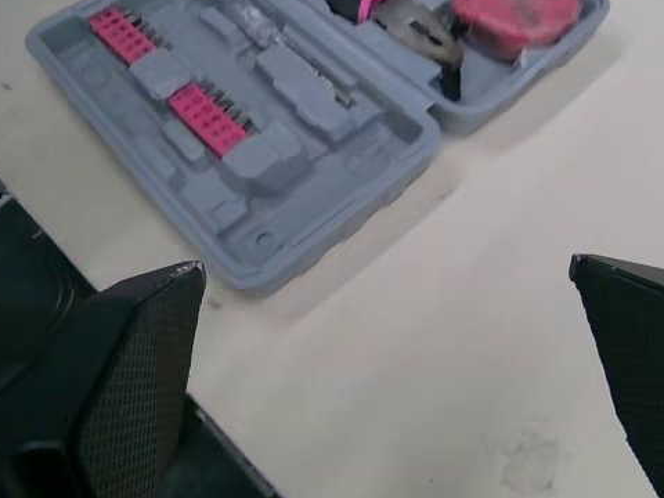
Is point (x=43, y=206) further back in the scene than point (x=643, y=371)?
yes

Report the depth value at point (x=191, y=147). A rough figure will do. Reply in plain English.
Somewhere near 260 millimeters.

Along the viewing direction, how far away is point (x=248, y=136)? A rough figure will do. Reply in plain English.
It's roughly 264 millimeters from the lens.

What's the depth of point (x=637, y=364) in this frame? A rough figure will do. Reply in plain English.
Roughly 82 millimeters from the viewpoint.

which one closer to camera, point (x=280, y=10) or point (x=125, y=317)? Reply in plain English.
Point (x=125, y=317) is closer.

